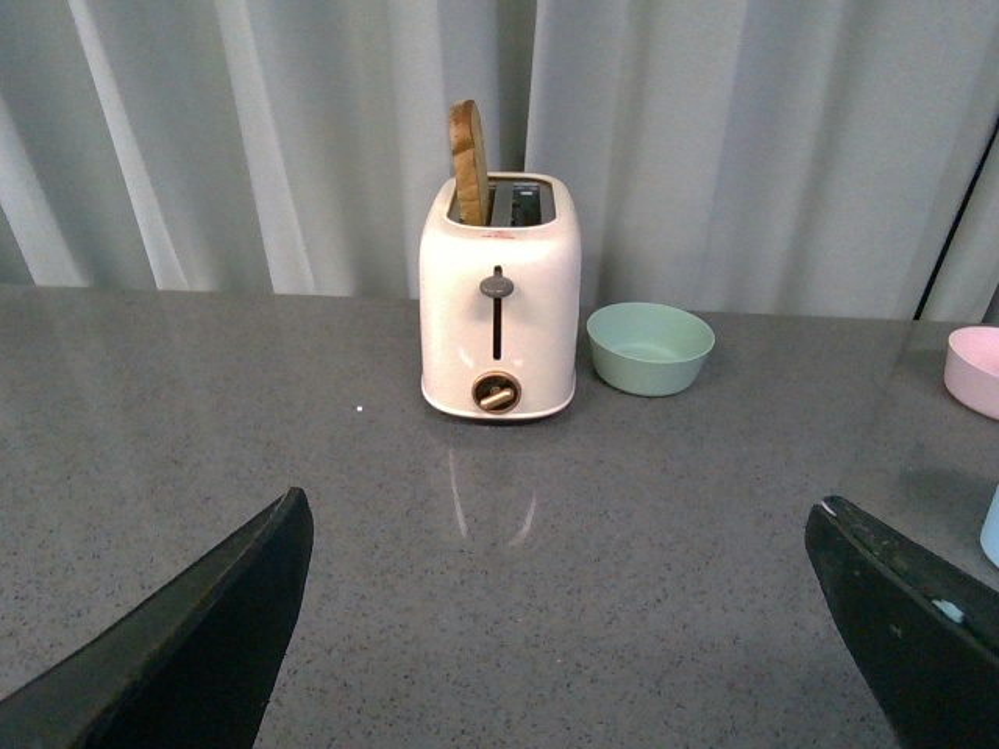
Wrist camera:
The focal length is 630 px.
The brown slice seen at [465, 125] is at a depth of 19.0 inches.
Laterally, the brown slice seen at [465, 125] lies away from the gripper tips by 1.3 inches left.
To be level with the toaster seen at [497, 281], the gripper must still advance 13.2 inches.
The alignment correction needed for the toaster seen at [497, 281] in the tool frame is 0.4 inches left and 3.4 inches down.
